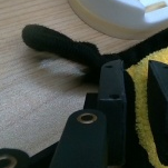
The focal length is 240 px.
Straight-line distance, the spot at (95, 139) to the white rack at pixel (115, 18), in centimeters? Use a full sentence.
The straight-line distance between the spot at (95, 139) and the white rack at pixel (115, 18) is 7.4cm.
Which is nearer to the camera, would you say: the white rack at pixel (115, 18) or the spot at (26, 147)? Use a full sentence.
Depth-wise, of the white rack at pixel (115, 18) and the spot at (26, 147), the nearer is the spot at (26, 147).
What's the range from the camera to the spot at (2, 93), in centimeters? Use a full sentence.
The z-distance from the camera to the spot at (2, 93) is 10.5cm.
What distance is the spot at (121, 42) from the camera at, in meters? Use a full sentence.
In this image, the depth of the spot at (121, 42) is roughly 0.130m.
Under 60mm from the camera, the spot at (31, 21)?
No
